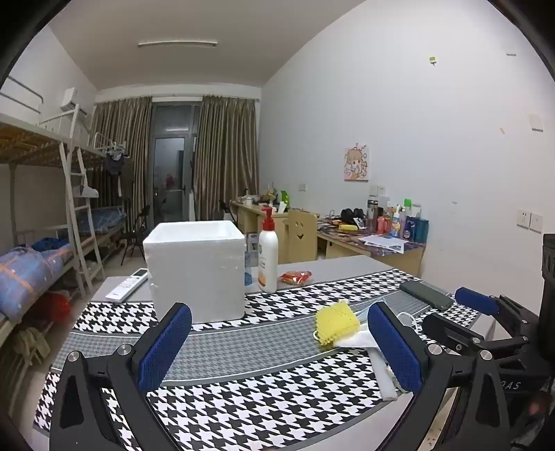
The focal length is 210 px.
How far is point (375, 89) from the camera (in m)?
1.282
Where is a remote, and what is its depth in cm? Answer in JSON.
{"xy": [127, 284], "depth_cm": 41.9}
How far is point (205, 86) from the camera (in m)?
3.095
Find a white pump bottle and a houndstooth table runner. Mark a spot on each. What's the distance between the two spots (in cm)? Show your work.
White pump bottle: at (268, 250), depth ~ 47.3 cm
Houndstooth table runner: at (243, 409), depth ~ 19.2 cm
Gap in the image plane ~ 18.0 cm
Depth gap = 47.3 - 19.2 = 28.1 cm
Total distance = sqrt(gap in the image plane**2 + depth gap**2) = sqrt(18.0**2 + 28.1**2) = 33.4 cm
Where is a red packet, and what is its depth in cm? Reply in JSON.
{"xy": [296, 277], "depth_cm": 54.6}
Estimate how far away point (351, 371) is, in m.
0.258
